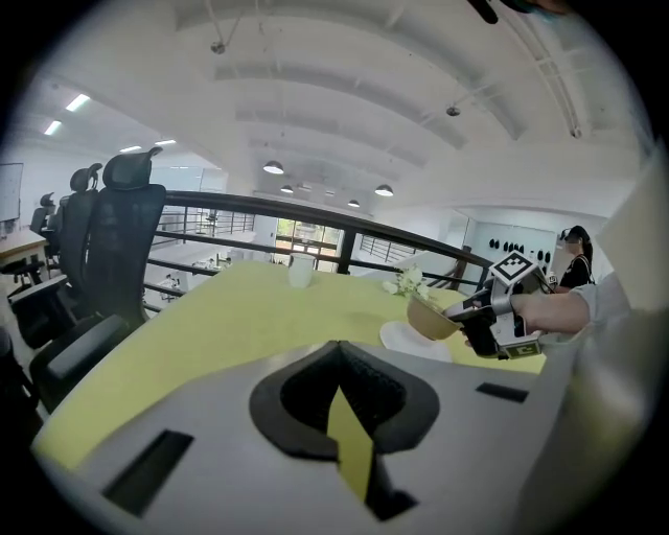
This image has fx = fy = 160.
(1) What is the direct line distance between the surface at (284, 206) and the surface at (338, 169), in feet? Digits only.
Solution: 17.3
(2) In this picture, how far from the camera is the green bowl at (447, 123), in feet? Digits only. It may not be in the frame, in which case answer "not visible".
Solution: not visible
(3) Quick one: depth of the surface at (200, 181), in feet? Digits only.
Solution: 12.1
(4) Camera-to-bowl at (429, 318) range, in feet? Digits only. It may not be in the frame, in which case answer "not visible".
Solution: 0.8
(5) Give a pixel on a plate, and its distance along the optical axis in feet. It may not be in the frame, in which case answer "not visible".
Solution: (410, 342), 1.0 feet
